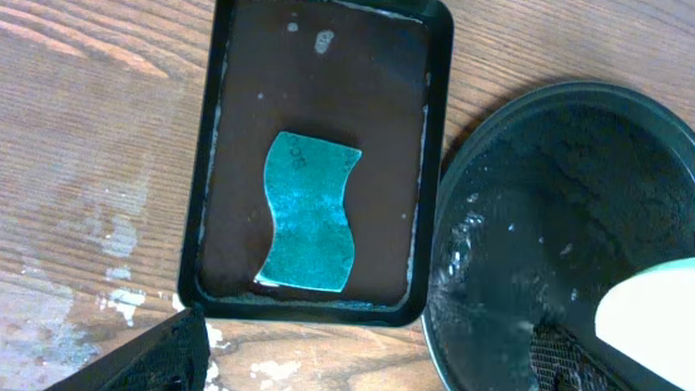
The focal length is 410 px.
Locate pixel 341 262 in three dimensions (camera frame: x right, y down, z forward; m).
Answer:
(-0.005, 0.055, 0.335)

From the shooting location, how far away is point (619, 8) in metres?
0.405

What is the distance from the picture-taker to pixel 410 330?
1.174ft

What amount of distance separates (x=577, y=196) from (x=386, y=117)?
0.204m

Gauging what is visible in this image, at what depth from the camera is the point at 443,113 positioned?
0.338 m

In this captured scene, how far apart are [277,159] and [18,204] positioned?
191 millimetres

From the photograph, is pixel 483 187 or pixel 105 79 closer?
pixel 105 79

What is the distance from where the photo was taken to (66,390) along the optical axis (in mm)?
62

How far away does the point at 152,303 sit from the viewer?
32.5 centimetres

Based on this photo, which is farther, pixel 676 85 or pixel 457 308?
pixel 676 85

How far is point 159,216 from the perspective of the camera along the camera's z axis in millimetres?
328

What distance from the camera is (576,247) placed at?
1.251 ft

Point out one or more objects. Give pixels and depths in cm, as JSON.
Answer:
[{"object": "sponge", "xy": [308, 213], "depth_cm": 33.1}, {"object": "small tray", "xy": [343, 75], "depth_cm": 34.8}]

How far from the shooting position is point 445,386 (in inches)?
13.45

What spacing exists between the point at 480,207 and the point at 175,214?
0.257 metres

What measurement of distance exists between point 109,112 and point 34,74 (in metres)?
0.057

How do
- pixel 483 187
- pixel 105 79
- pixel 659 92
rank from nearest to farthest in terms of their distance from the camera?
pixel 105 79 → pixel 483 187 → pixel 659 92

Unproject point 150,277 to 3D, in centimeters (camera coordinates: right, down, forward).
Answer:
(-15.3, 6.4, 32.6)
